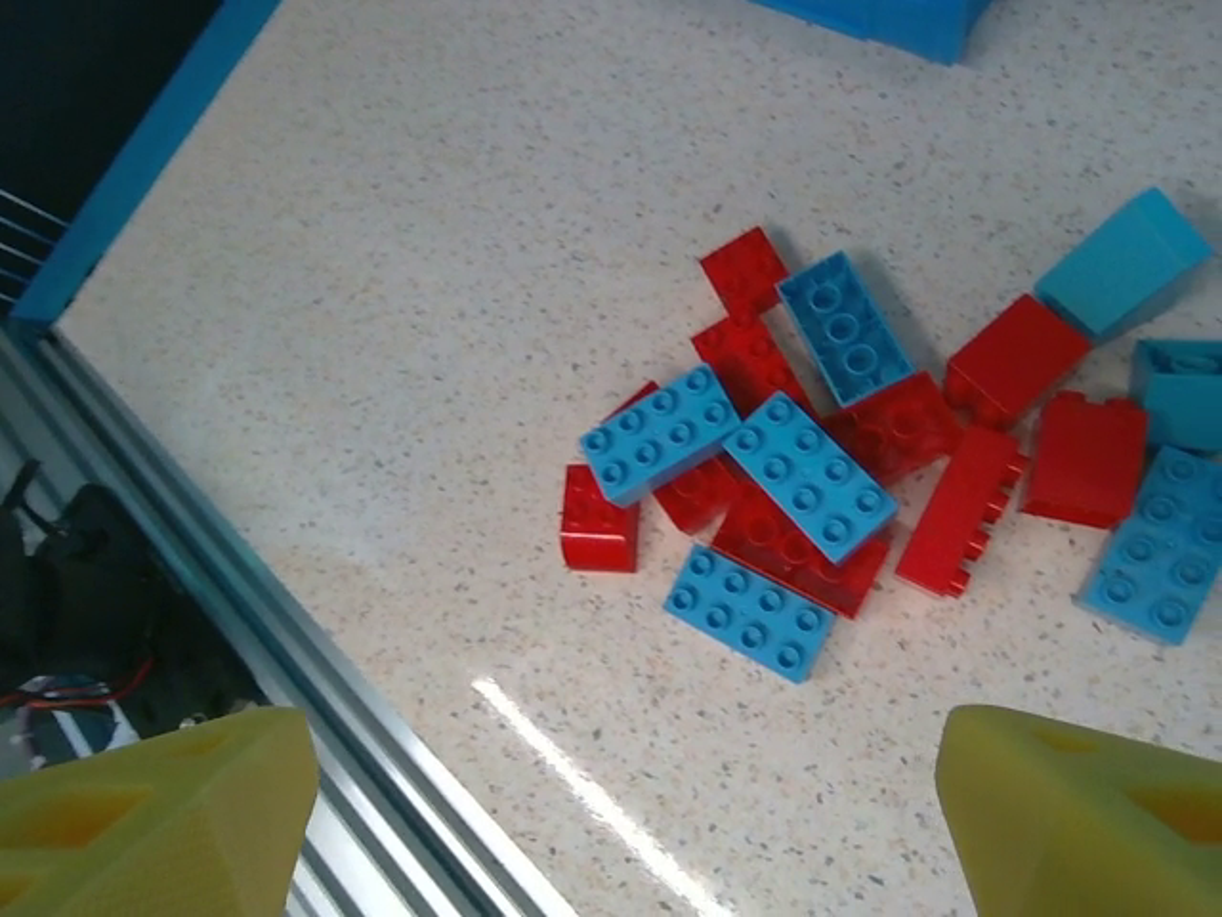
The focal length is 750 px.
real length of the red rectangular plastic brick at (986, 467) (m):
0.064
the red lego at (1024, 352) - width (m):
0.031
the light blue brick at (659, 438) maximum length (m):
0.061
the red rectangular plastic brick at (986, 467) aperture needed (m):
0.023
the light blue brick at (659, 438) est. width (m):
0.035
